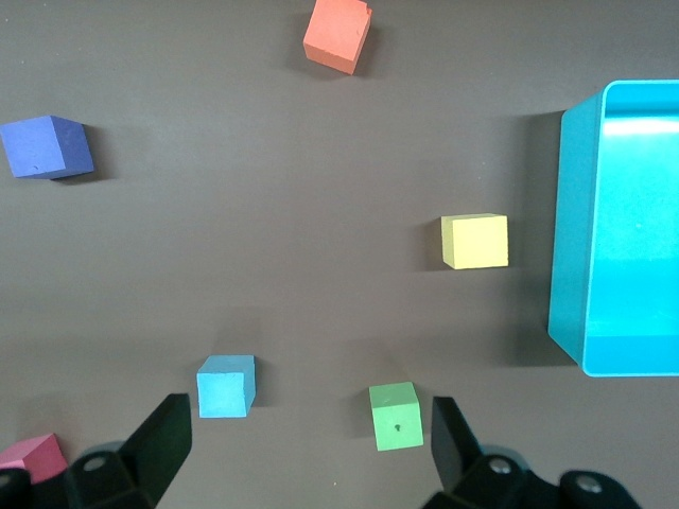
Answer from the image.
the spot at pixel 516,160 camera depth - 20.7 in
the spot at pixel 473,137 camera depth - 20.5 in
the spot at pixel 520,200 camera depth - 21.0 in
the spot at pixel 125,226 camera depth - 21.3 in
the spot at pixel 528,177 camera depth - 20.8 in
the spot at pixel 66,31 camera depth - 19.9 in
